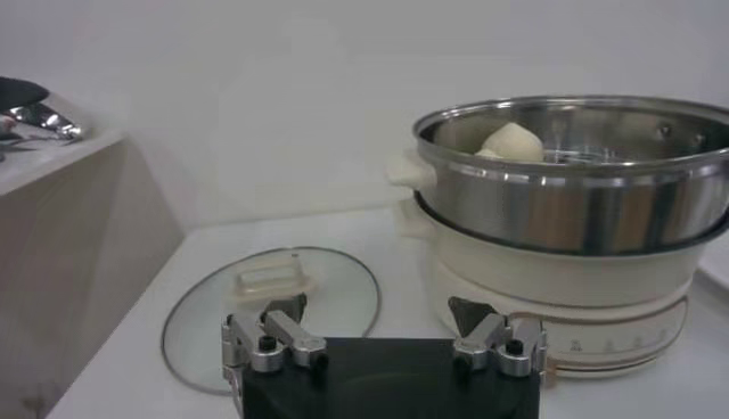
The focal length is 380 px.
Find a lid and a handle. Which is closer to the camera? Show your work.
Lid: at (277, 273), depth ≈ 49.9 cm
Handle: at (411, 173), depth ≈ 35.1 cm
Comparison: 35.1 < 49.9
Answer: handle
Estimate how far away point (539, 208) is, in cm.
28.1
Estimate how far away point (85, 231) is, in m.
0.740
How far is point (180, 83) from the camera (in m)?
0.629
